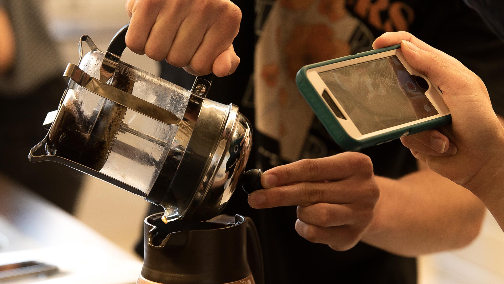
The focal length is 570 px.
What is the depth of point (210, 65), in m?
0.551
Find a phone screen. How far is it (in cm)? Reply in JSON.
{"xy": [379, 93], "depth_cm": 52.4}
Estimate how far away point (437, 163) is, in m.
0.601
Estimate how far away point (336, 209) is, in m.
0.619
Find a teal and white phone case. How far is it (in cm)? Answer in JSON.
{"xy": [371, 97], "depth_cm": 51.8}
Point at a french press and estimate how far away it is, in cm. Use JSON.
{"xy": [147, 134], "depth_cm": 52.3}
